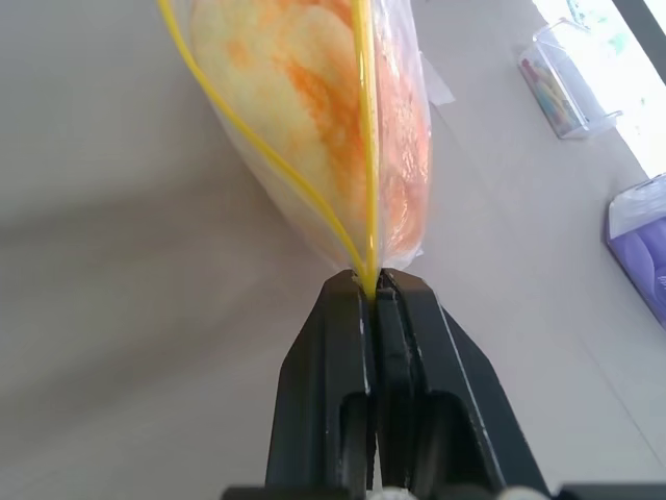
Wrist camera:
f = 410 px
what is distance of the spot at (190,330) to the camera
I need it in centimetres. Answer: 11.1 centimetres.
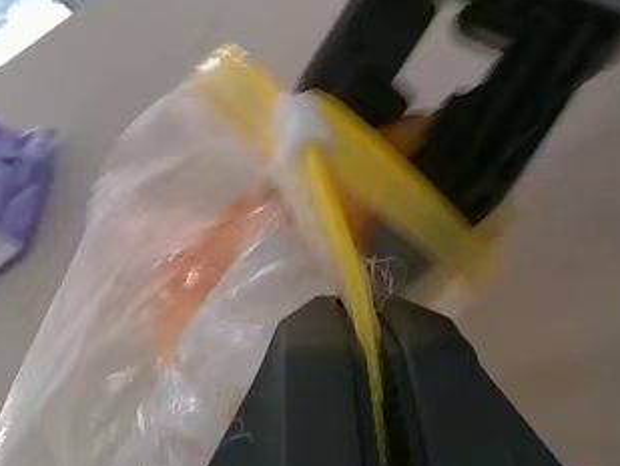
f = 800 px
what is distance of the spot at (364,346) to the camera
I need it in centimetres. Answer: 8.2 centimetres.
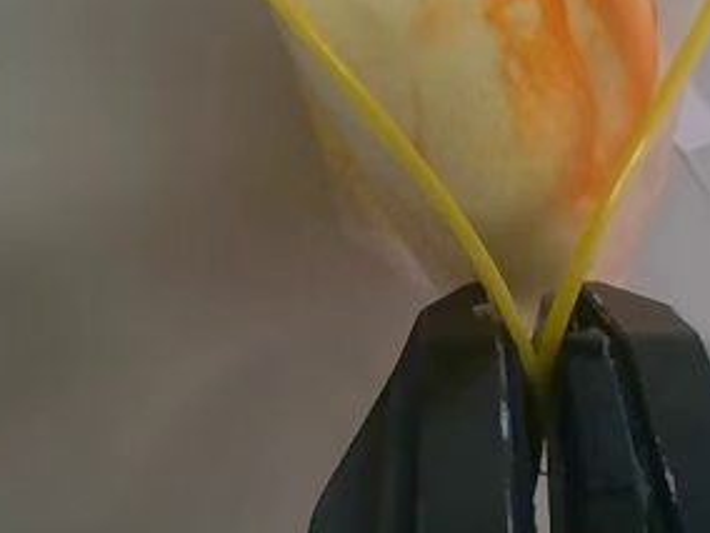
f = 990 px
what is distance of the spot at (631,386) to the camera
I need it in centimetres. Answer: 7.4 centimetres.
